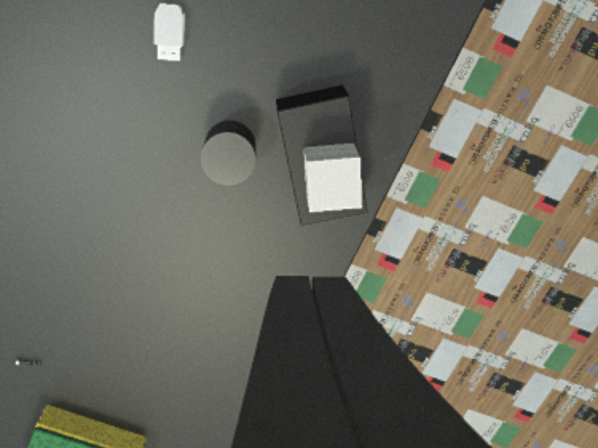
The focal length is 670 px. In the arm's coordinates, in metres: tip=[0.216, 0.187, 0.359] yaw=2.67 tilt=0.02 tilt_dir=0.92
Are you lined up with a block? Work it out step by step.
Block: at (332, 177)
Going straight down, the gripper lands at: (277, 54)
Error right in the picture ≈ 0.032 m
Error up in the picture ≈ -0.061 m
Picture right, in the arm's axes = (cos(yaw), sin(yaw)) = (cos(2.67), sin(2.67)) = (-0.891, 0.454)
Picture up, in the arm's axes = (-sin(yaw), cos(yaw)) = (-0.454, -0.891)
Move = error right × picture right + error up × picture up = 0.032 × (-0.891, 0.454) + (-0.061) × (-0.454, -0.891) = (-0.001, 0.069) m
Goal = tip + move = (0.216, 0.187) + (-0.001, 0.069) = (0.215, 0.256) m
Length of the move = √((-0.001)² + 0.069²) = 0.069 m
Lined up (within 0.02 m)? 0.069 ≥ 0.02, so no
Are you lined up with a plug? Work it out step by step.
Plug: at (169, 31)
Going straight down, the gripper lands at: (277, 54)
Error right in the picture ≈ -0.068 m
Error up in the picture ≈ 0.016 m
Picture right, in the arm's axes = (cos(yaw), sin(yaw)) = (cos(2.67), sin(2.67)) = (-0.891, 0.454)
Picture up, in the arm's axes = (-sin(yaw), cos(yaw)) = (-0.454, -0.891)
Move = error right × picture right + error up × picture up = -0.068 × (-0.891, 0.454) + 0.016 × (-0.454, -0.891) = (0.053, -0.045) m
Goal = tip + move = (0.216, 0.187) + (0.053, -0.045) = (0.269, 0.142) m
Length of the move = √(0.053² + (-0.045)²) = 0.070 m
Lined up (within 0.02 m)? 0.070 ≥ 0.02, so no
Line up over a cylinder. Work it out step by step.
Cylinder: at (228, 153)
Going straight down, the gripper lands at: (277, 54)
Error right in the picture ≈ -0.032 m
Error up in the picture ≈ -0.057 m
Picture right, in the arm's axes = (cos(yaw), sin(yaw)) = (cos(2.67), sin(2.67)) = (-0.891, 0.454)
Picture up, in the arm's axes = (-sin(yaw), cos(yaw)) = (-0.454, -0.891)
Move = error right × picture right + error up × picture up = -0.032 × (-0.891, 0.454) + (-0.057) × (-0.454, -0.891) = (0.054, 0.036) m
Goal = tip + move = (0.216, 0.187) + (0.054, 0.036) = (0.270, 0.223) m
Length of the move = √(0.054² + 0.036²) = 0.065 m
Lined up before the move (within 0.02 m)? 0.065 ≥ 0.02, so no
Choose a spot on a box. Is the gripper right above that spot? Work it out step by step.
Box: at (316, 129)
Going straight down, the gripper lands at: (277, 54)
Error right in the picture ≈ 0.024 m
Error up in the picture ≈ -0.041 m
Picture right, in the arm's axes = (cos(yaw), sin(yaw)) = (cos(2.67), sin(2.67)) = (-0.891, 0.454)
Picture up, in the arm's axes = (-sin(yaw), cos(yaw)) = (-0.454, -0.891)
Move = error right × picture right + error up × picture up = 0.024 × (-0.891, 0.454) + (-0.041) × (-0.454, -0.891) = (-0.003, 0.047) m
Goal = tip + move = (0.216, 0.187) + (-0.003, 0.047) = (0.213, 0.234) m
Length of the move = √((-0.003)² + 0.047²) = 0.047 m
Lined up (within 0.02 m)? 0.047 ≥ 0.02, so no
